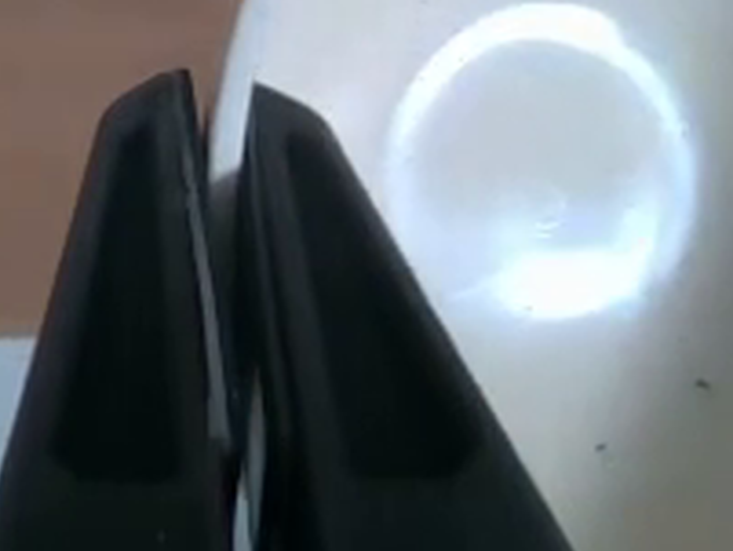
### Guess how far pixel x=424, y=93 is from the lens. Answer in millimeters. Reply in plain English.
Roughly 192 millimetres from the viewpoint.

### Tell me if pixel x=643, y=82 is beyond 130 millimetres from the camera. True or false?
True

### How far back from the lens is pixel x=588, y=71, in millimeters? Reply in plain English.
Around 203 millimetres.

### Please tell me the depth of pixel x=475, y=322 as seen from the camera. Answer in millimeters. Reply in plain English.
It's 200 millimetres away.

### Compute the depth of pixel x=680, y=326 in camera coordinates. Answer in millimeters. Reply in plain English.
Somewhere near 214 millimetres.

